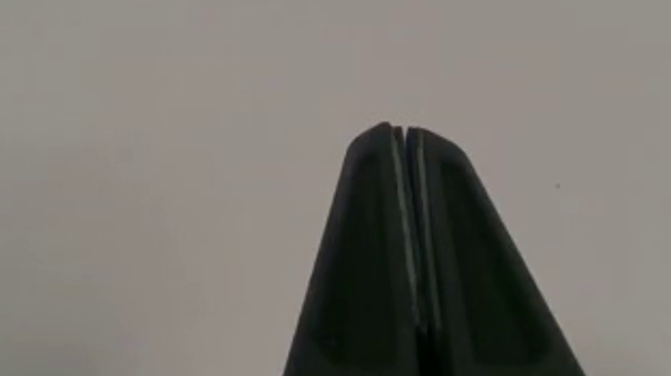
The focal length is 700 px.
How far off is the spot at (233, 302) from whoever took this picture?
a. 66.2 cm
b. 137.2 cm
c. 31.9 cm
c
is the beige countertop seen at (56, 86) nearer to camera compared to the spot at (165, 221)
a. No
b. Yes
a
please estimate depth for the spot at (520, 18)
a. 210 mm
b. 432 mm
b
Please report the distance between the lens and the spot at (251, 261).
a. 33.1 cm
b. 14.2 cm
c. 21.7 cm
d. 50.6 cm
a
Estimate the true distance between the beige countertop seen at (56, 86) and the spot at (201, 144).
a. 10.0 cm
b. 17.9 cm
a
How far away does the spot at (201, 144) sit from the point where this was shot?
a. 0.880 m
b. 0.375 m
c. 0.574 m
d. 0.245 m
b
